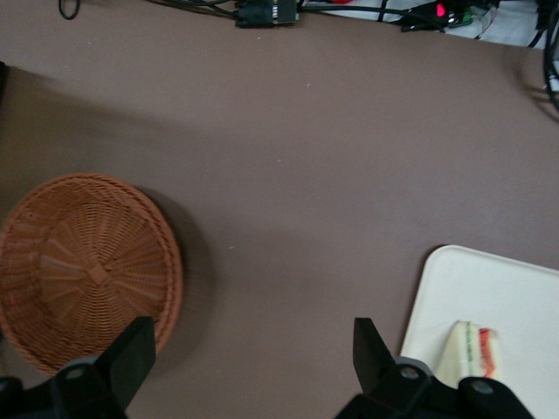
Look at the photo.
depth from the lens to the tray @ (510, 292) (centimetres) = 43.0
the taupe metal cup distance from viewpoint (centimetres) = No taupe metal cup in this image.
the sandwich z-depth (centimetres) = 40.9
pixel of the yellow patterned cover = Not in frame.
